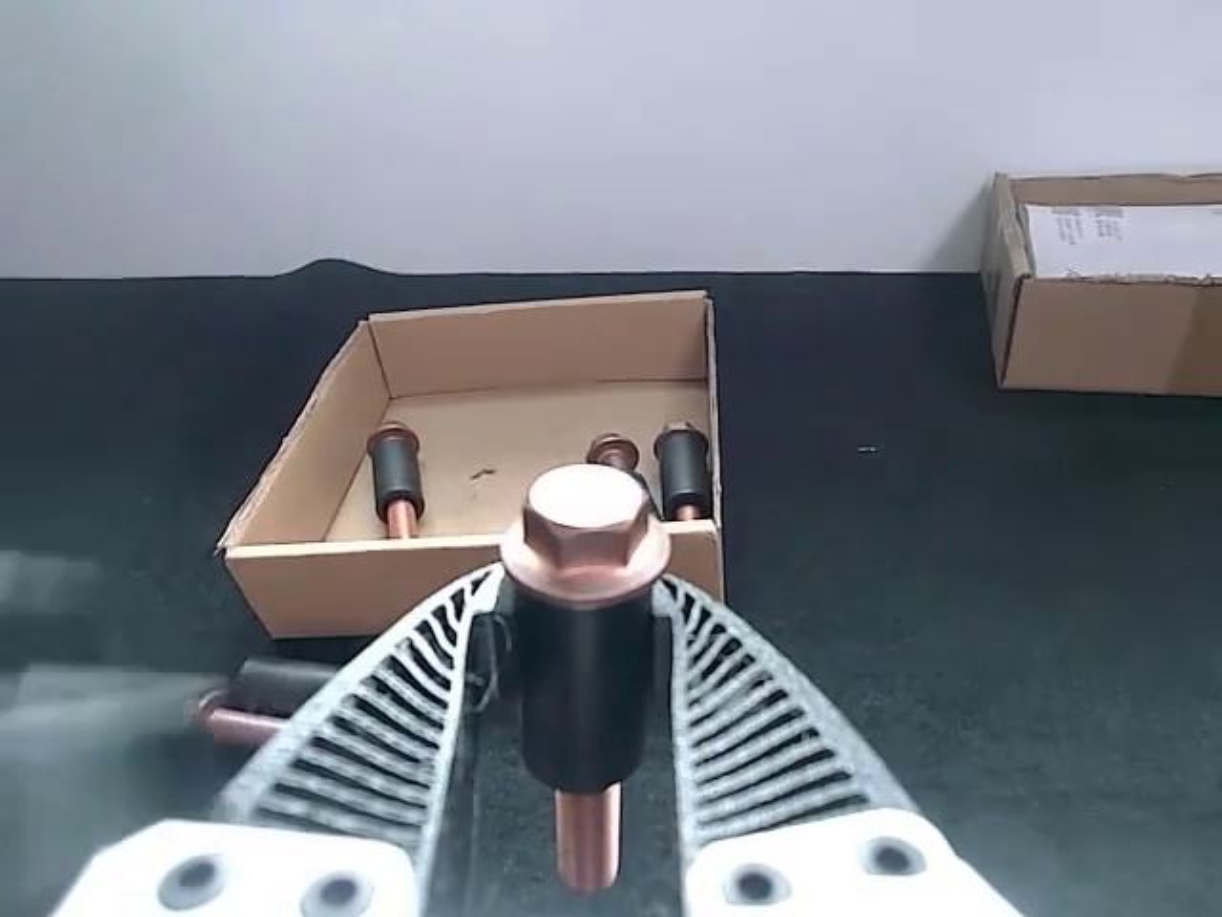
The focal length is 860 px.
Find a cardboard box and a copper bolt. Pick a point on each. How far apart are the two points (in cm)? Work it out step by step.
Cardboard box: pixel (1131, 323), depth ≈ 33.6 cm
Copper bolt: pixel (587, 816), depth ≈ 13.4 cm
Gap across the image ≈ 23.1 cm
Depth gap = 33.6 − 13.4 = 20.2 cm
Total distance = √(gap across the image² + depth gap²) = √(23.1² + 20.2²) = 30.7 cm
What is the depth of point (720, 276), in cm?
48.9
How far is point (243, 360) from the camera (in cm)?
47.1
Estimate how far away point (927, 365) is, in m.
0.390
